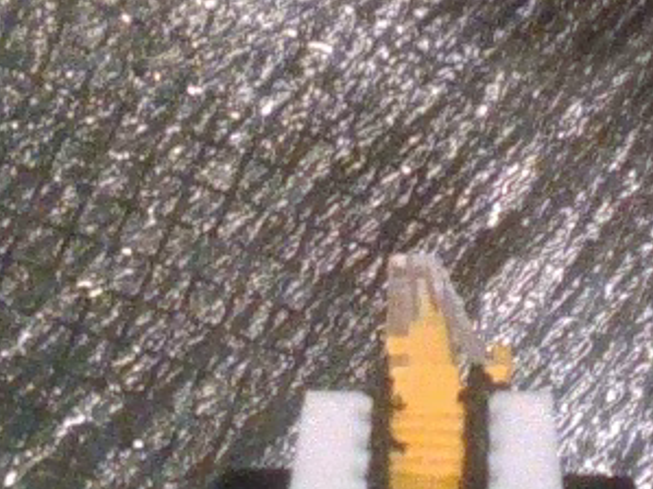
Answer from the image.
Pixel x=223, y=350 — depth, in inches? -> The depth is 11in.
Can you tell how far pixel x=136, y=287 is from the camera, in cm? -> 28cm, roughly.
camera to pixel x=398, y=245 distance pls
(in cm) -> About 29cm.
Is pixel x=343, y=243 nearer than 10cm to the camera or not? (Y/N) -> N
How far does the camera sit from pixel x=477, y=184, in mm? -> 290mm or so.
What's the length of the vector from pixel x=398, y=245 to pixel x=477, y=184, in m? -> Roughly 0.02m.
